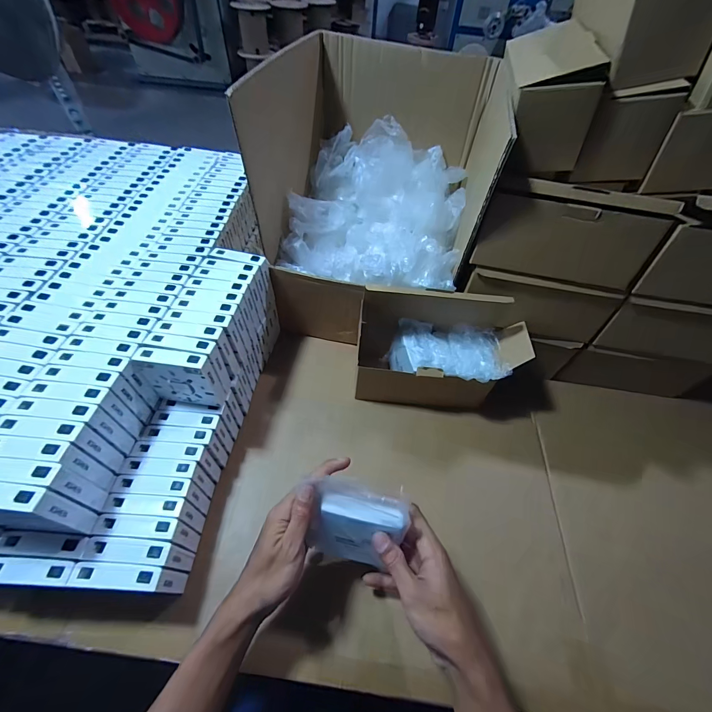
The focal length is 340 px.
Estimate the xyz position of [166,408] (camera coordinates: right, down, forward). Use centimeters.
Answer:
(-25.3, 7.1, 44.9)

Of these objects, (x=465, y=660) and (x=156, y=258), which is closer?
(x=465, y=660)

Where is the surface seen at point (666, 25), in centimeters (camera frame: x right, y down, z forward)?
(32.2, -34.3, 34.8)

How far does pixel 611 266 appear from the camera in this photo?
0.44 metres

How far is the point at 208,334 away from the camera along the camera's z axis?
418 mm

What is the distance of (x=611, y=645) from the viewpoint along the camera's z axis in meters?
0.40

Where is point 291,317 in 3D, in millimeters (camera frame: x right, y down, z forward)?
(-117, -70, 614)

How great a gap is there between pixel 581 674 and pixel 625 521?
0.691 feet

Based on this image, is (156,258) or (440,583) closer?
(440,583)

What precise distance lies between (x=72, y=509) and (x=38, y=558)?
7.0 cm

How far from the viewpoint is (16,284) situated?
1.454ft

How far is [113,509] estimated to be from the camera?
0.37 m

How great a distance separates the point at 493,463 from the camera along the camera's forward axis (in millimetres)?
535

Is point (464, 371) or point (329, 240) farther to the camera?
point (329, 240)

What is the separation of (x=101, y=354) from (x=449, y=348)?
1.514 ft

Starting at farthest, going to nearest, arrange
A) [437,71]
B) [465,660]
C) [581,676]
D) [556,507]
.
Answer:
[437,71] > [556,507] > [581,676] > [465,660]

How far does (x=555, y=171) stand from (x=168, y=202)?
606mm

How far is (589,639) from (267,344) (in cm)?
58.7

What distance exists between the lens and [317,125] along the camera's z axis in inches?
23.50

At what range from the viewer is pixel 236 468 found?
49.1 centimetres

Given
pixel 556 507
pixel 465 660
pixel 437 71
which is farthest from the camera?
pixel 437 71

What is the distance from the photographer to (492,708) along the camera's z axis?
273 millimetres

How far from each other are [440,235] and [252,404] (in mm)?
423
